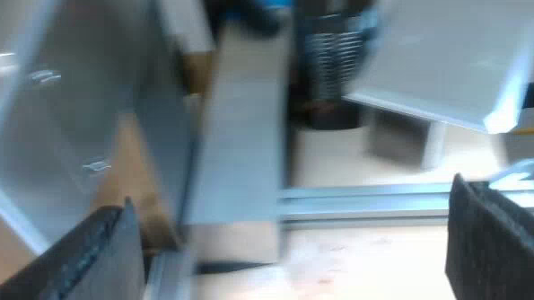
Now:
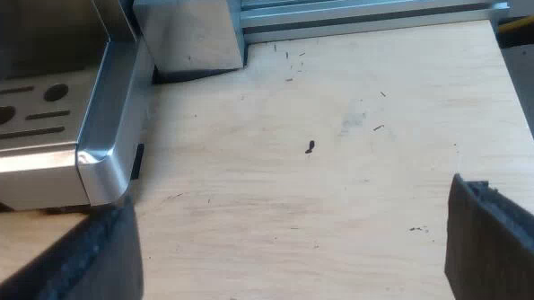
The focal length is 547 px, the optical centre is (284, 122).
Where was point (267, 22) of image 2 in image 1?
[305, 217]
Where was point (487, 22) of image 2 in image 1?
hidden
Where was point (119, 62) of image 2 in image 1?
[166, 277]
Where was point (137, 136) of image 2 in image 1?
out of view
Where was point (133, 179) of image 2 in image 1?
out of view
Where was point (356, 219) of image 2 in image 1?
out of view
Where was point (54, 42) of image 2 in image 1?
hidden
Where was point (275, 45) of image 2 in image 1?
[309, 234]
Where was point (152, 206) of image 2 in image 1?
out of view
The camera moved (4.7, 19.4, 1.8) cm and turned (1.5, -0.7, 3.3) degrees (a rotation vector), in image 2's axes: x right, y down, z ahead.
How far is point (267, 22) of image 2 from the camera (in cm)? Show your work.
In image 1: (305, 217)
Lens distortion: small
Corrected for the turn = (305, 217) rotated by (-1.5, 0.7, -3.3) degrees = (318, 230)
Shift in y = 230 - 22 = 208 px
Pixels from centre = 230 - 122 = 108 px
Depth = (focal length * move down - pixels from centre * move ahead) / shift = (547 * 19.4 - 108 * 1.8) / 208 = (10611.8 - 194.4) / 208 = 10417.4 / 208 = 50.1 cm
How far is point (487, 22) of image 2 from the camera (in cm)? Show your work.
In image 1: hidden, so can't triangulate
Depth by eye: about 49.5 cm
